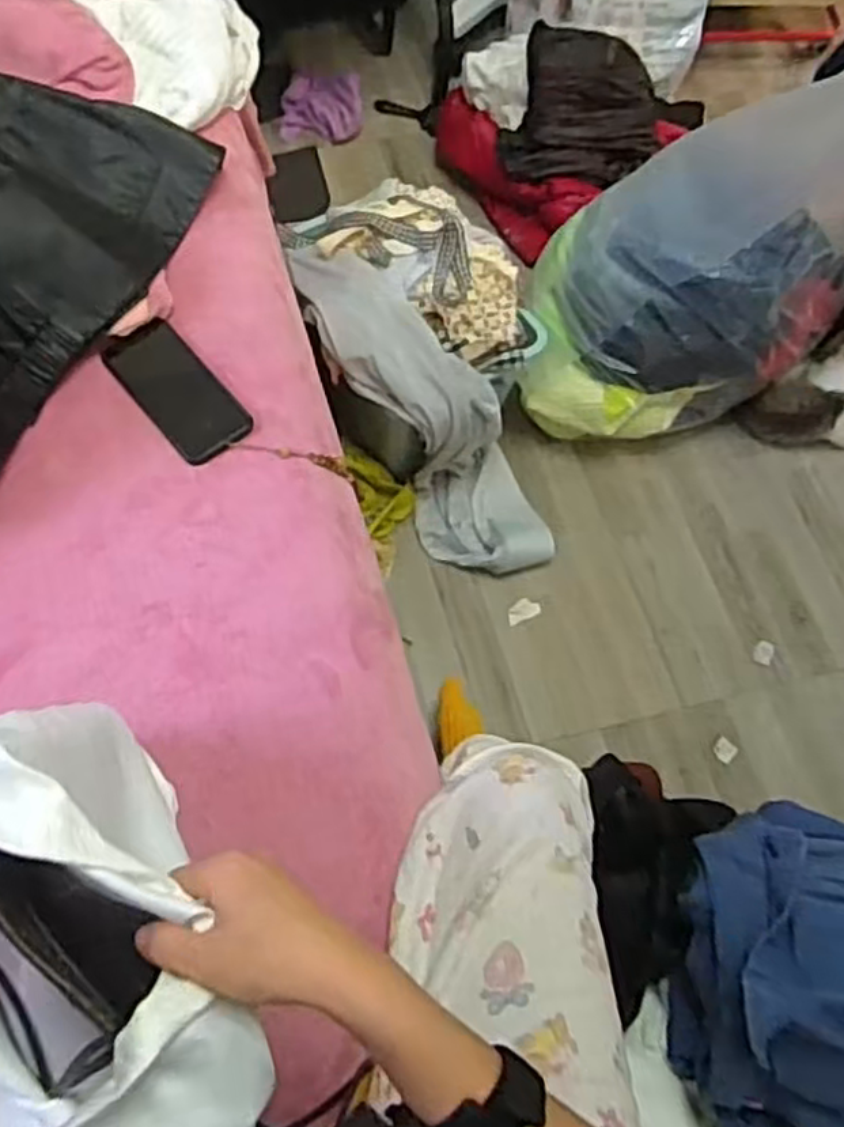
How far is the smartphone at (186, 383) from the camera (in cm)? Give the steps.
Opposite edges: (127, 334), (229, 449)
Real span parallel to the image plane: about 15.3 cm
Span in pixels = sqrt((229 - 127)^2 + (449 - 334)^2) = 154 px
Focal length: about 930 px
Distance = focal length * real span / span in pixels = 930 * 15.3 / 154 = 92.4 cm
